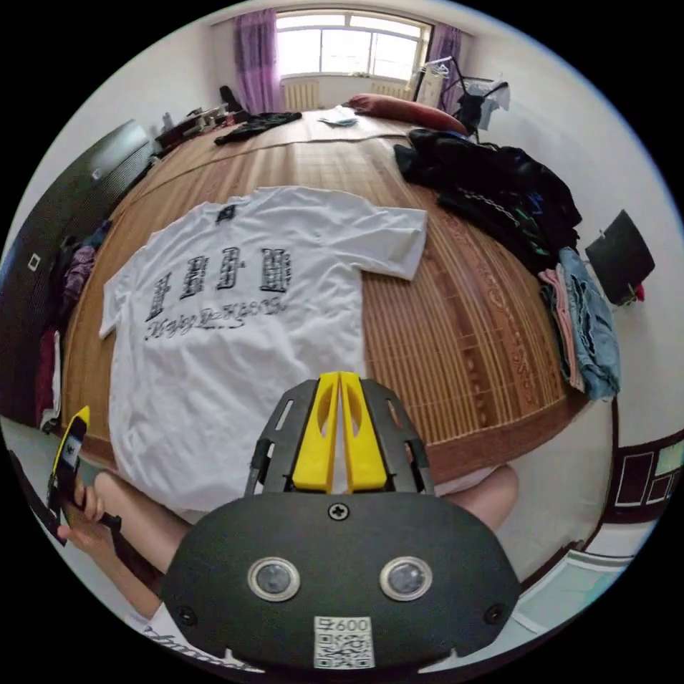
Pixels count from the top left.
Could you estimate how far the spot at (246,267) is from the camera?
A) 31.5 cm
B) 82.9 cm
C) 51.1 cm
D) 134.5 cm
A
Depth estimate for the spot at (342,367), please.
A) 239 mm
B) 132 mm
A
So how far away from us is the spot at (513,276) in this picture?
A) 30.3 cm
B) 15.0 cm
A
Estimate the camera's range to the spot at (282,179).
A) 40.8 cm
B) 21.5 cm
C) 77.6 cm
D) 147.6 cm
A
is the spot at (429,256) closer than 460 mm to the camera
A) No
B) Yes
B
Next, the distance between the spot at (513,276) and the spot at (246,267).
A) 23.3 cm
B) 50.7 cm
B
